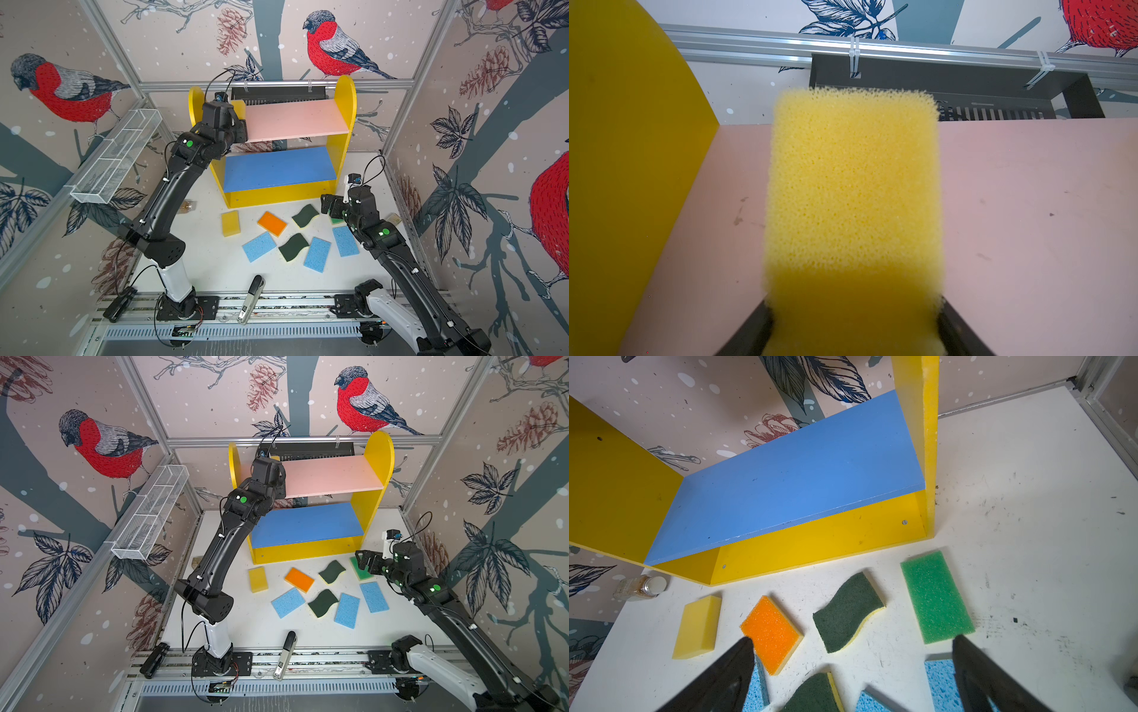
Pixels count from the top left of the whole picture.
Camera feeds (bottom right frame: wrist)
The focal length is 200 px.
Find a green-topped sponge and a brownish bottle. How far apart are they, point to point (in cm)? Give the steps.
Green-topped sponge: at (937, 596), depth: about 29.2 cm
Brownish bottle: at (641, 587), depth: about 49.1 cm
Difference across the image: about 64.4 cm
Depth difference = 49.1 - 29.2 = 19.9 cm
Distance = sqrt(difference across the image^2 + depth difference^2) = sqrt(64.4^2 + 19.9^2) = 67.4 cm
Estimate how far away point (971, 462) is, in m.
0.393
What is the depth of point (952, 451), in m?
0.420
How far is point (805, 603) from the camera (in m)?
0.376
